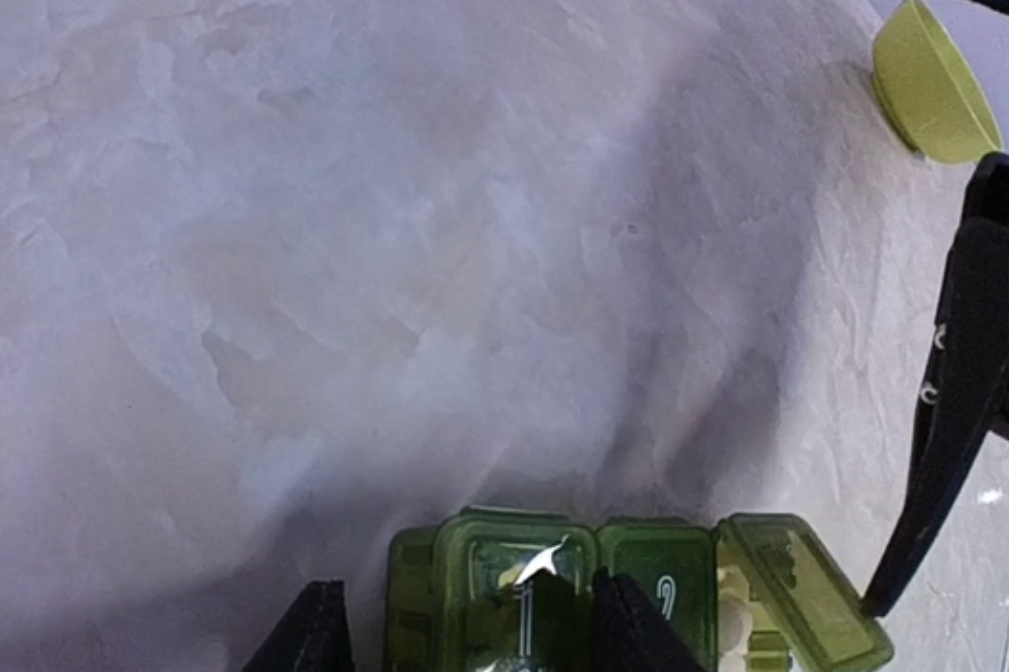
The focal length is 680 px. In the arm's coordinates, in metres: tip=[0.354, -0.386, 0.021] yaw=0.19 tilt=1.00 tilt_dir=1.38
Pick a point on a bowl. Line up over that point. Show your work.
Bowl: pixel (931, 98)
Spot straight below the gripper: (468, 607)
Error right in the image: about 0.293 m
Error up in the image: about 0.218 m
Image right, in the arm's axes = (cos(yaw), sin(yaw)) = (cos(0.19), sin(0.19)) = (0.982, 0.189)
Image up, in the arm's axes = (-sin(yaw), cos(yaw)) = (-0.189, 0.982)
Move = error right * image right + error up * image up = 0.293 * (0.982, 0.189) + 0.218 * (-0.189, 0.982) = (0.247, 0.269) m
Goal = tip + move = (0.354, -0.386) + (0.247, 0.269) = (0.601, -0.117) m
Distance to move = sqrt(0.247^2 + 0.269^2) = 0.365 m
Lined up before the move (within 0.02 m)? 0.365 >= 0.02, so no
